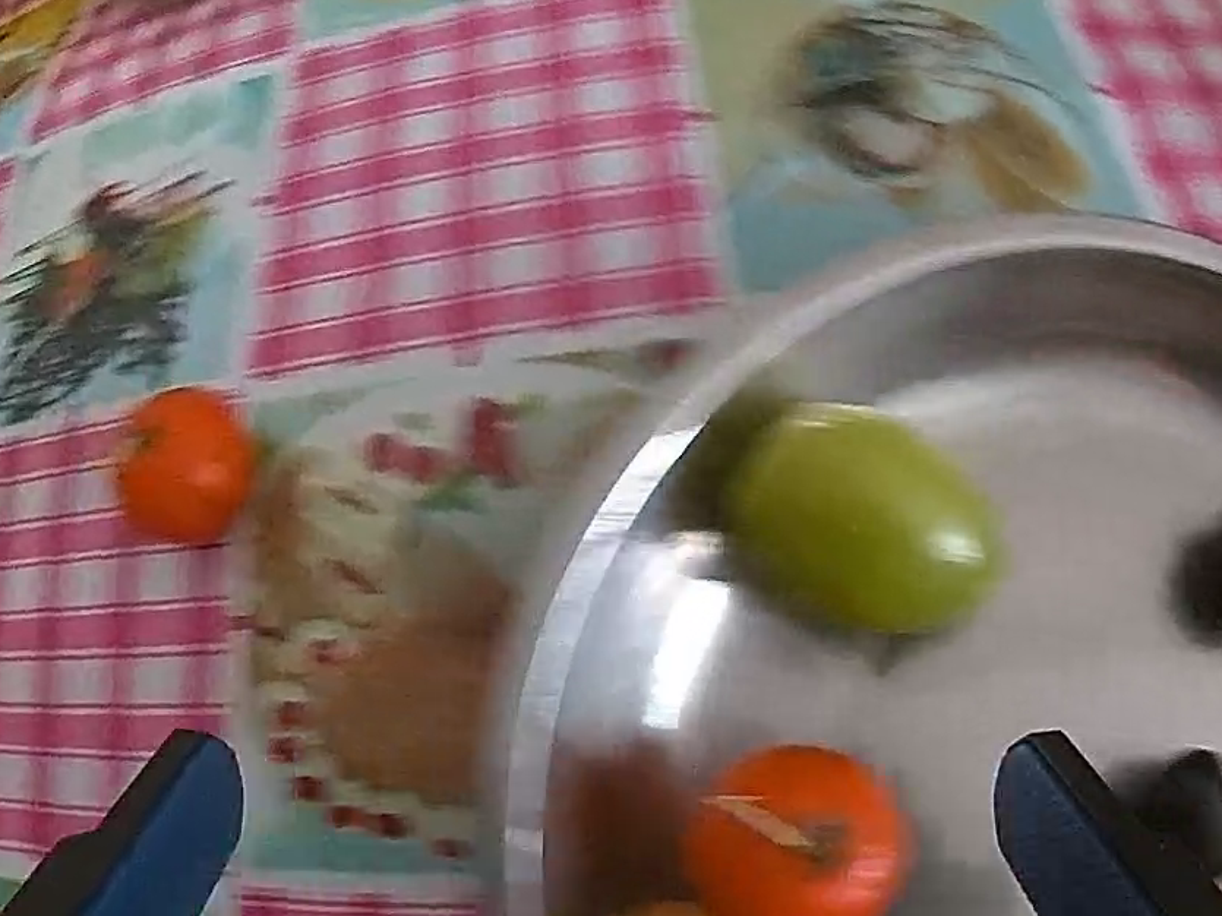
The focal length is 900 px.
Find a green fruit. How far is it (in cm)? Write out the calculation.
Pixel: (861, 531)
Edges: (801, 617), (926, 440)
Size in pixels = √((926 − 801)² + (617 − 440)²) = 217 px
Physical size ≈ 4.1 cm
Distance from the camera = focal length × physical size / size in pixels = 900 × 4.1 / 217 = 17.0 cm
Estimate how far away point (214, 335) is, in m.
0.233
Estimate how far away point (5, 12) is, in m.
0.340
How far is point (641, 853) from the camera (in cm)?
16.5
